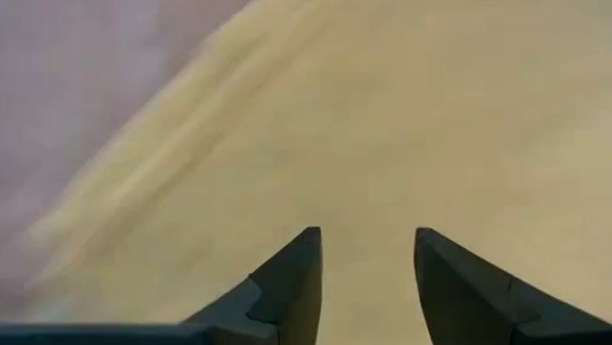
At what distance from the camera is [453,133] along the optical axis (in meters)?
0.203

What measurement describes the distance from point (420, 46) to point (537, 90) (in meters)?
0.069

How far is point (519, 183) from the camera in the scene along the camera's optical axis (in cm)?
19.5

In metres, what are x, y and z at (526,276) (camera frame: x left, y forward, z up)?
(-0.111, 0.185, -0.052)

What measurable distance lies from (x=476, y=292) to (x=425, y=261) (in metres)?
0.024

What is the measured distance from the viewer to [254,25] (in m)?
0.223

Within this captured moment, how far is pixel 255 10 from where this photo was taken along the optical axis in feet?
0.739

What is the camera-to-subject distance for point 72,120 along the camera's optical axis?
0.710 feet

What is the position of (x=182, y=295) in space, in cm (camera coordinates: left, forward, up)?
(6.1, 19.8, -6.2)

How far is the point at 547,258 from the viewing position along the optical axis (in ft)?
0.611

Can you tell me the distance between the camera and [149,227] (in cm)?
20.6

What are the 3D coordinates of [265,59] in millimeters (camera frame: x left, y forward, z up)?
(22, 219, 63)

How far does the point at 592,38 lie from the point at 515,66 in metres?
0.049

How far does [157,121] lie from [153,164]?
0.023 meters

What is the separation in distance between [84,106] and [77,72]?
0.020m

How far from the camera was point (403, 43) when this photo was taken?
21.6cm

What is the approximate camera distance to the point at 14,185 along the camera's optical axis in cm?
21.5

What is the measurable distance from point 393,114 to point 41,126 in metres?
0.190
